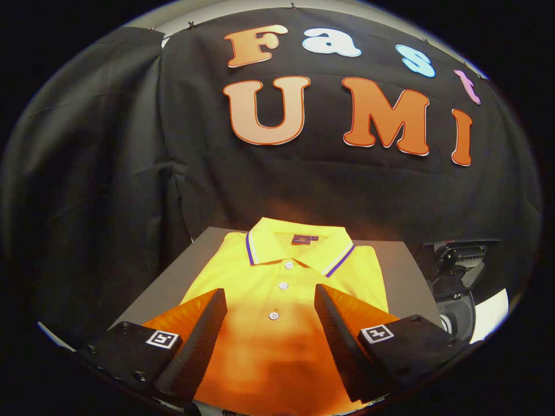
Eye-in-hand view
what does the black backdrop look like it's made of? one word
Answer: Fabric
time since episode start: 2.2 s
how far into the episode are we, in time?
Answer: 2.2 s in
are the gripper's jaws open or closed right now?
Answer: Open, with a gap between them
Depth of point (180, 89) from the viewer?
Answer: Approx. 58.8 cm.
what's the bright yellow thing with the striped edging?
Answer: It's a polo shirt with a collar.
